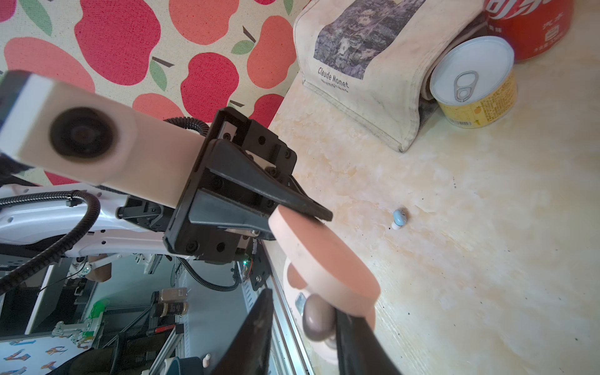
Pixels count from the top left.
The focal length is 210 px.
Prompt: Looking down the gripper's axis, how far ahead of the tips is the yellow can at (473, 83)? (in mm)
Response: 186 mm more.

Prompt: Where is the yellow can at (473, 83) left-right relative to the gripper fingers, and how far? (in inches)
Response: Around 7.3 in to the right.

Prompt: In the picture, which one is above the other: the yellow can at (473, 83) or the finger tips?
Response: In the picture, the yellow can at (473, 83) is above the finger tips.

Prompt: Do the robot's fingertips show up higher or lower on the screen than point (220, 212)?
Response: The robot's fingertips are lower in the image.

